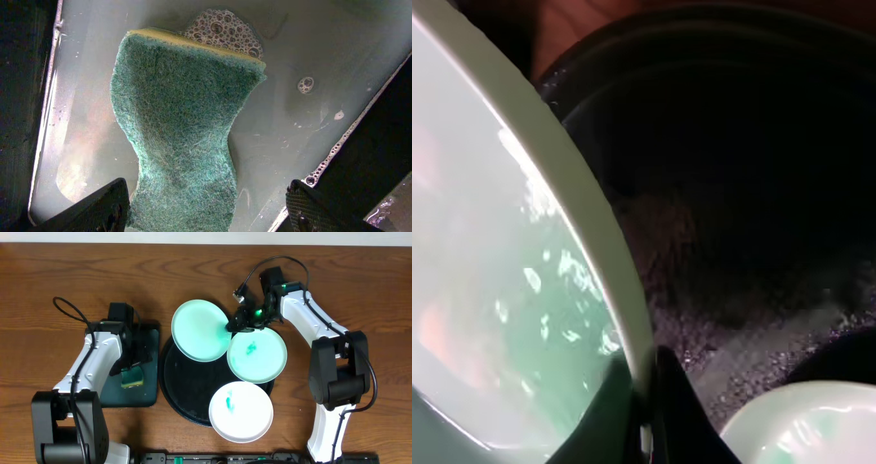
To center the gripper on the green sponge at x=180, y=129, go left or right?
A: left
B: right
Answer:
A: left
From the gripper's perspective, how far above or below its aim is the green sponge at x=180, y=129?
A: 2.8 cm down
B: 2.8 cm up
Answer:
B: 2.8 cm up
